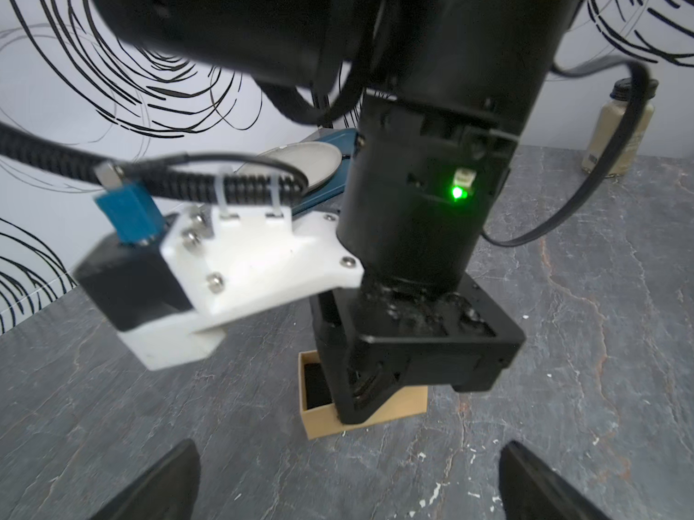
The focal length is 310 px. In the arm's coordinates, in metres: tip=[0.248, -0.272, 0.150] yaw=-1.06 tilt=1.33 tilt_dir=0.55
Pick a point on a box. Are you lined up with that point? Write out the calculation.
Box: at (409, 402)
Spot straight below the gripper: below the image
Offset right in the image ≈ 0.025 m
Offset up in the image ≈ 0.075 m
Image right, in the arm's axes = (cos(yaw), sin(yaw)) = (cos(-1.06), sin(-1.06)) = (0.489, -0.872)
Image up, in the arm's axes = (-sin(yaw), cos(yaw)) = (0.872, 0.489)
Move = offset right * image right + offset up * image up = 0.025 * (0.489, -0.872) + 0.075 * (0.872, 0.489) = (0.078, 0.015) m
Goal = tip + move = (0.248, -0.272) + (0.078, 0.015) = (0.326, -0.257) m
Distance to move = sqrt(0.078^2 + 0.015^2) = 0.079 m
Lined up (within 0.02 m)? 0.079 >= 0.02, so no
